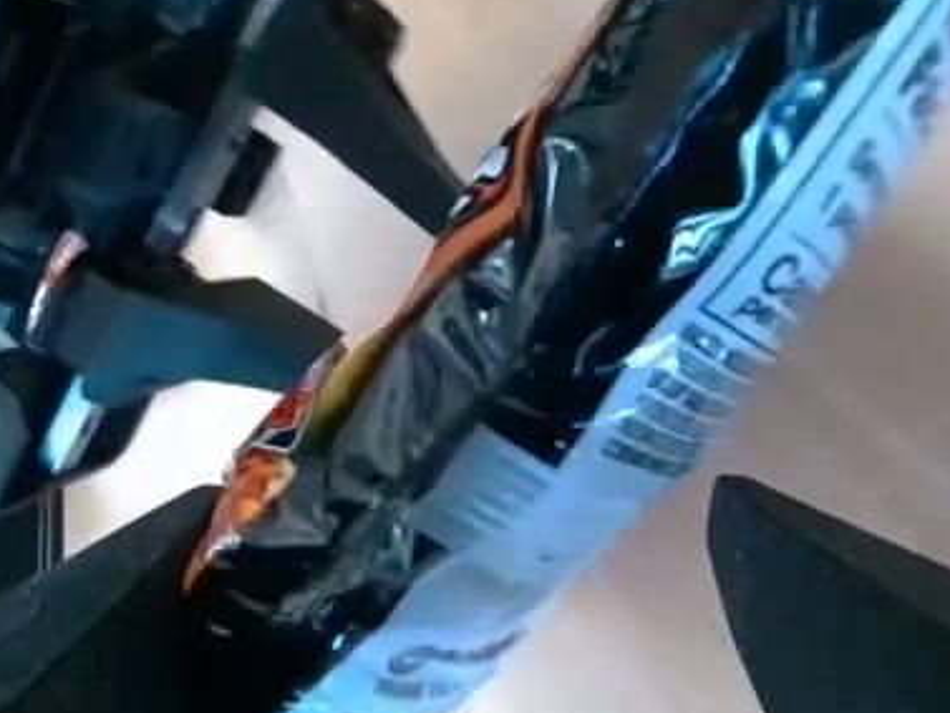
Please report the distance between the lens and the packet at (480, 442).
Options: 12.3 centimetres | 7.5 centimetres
7.5 centimetres

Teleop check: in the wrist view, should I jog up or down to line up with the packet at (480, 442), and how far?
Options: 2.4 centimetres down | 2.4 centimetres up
2.4 centimetres up

